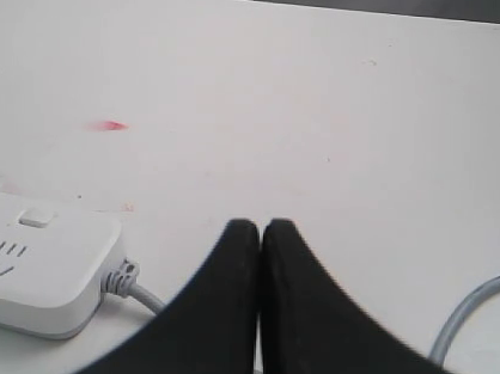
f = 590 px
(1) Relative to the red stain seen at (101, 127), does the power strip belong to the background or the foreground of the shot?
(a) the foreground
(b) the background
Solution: a
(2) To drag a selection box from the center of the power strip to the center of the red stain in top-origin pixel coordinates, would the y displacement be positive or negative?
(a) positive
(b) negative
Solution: b
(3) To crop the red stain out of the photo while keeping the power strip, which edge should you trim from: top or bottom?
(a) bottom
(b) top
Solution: b
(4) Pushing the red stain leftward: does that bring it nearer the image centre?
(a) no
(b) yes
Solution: a
